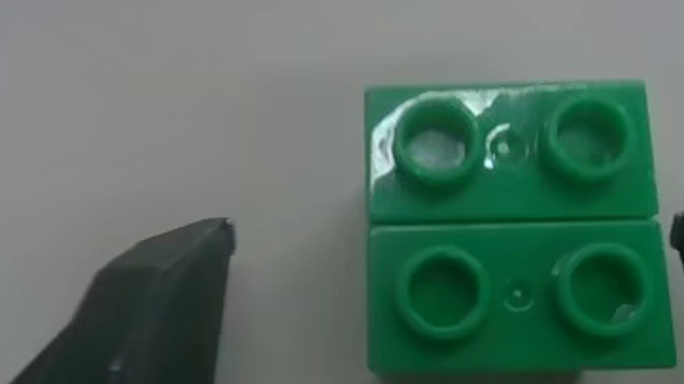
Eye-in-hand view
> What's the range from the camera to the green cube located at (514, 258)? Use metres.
0.085 metres
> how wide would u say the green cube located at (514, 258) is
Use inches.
1.3 inches
